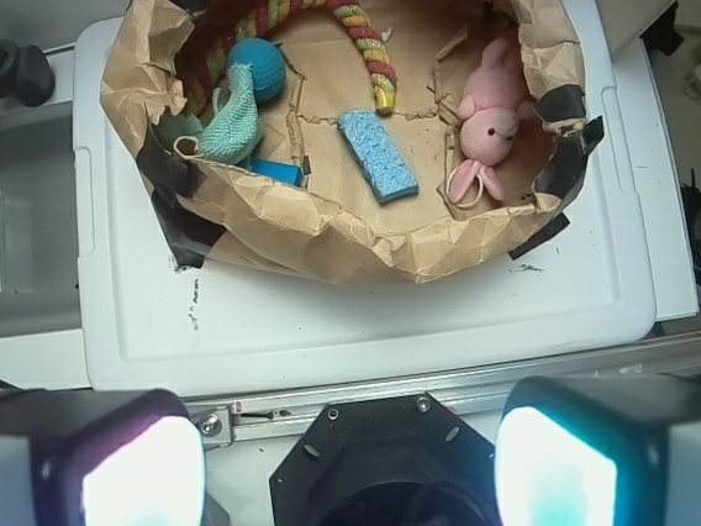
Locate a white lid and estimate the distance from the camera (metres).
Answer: 367,315, 0.286 meters
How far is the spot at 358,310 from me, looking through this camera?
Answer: 0.286 meters.
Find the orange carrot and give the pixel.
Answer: No orange carrot in this image.
